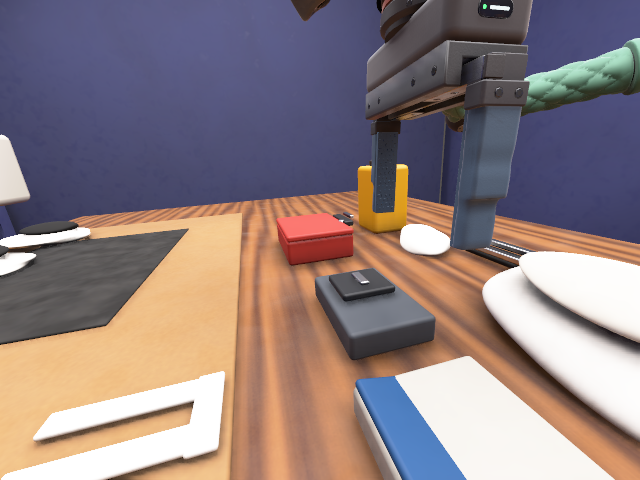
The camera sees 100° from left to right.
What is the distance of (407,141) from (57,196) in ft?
7.616

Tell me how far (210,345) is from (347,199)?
0.896 meters

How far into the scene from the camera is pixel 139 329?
0.870ft

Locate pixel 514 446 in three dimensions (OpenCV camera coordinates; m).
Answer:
(0.094, 0.100, 0.129)

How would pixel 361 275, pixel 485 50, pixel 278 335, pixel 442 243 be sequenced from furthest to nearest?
pixel 442 243 → pixel 361 275 → pixel 278 335 → pixel 485 50

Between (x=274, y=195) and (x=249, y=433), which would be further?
(x=274, y=195)

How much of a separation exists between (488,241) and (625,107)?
68.34 inches

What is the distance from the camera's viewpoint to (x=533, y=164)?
5.236 feet

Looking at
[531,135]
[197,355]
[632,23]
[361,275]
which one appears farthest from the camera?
[531,135]

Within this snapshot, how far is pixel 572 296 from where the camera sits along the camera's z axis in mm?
198

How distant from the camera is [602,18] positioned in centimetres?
122.1

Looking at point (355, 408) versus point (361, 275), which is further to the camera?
point (361, 275)

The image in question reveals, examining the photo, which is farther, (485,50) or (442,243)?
(442,243)

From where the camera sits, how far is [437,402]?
6.05 inches

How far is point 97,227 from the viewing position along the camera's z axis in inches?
32.39

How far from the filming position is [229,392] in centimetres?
18.5

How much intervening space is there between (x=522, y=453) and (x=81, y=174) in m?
2.139

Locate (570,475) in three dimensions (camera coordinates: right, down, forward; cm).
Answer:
(10.9, 10.2, 11.6)

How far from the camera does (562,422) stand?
0.161 metres

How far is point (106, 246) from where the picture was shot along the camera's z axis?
1.835 feet

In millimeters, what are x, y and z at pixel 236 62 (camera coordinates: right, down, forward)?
(-509, -1081, 1626)

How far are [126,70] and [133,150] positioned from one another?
1.406 ft

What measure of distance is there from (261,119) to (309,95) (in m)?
0.361
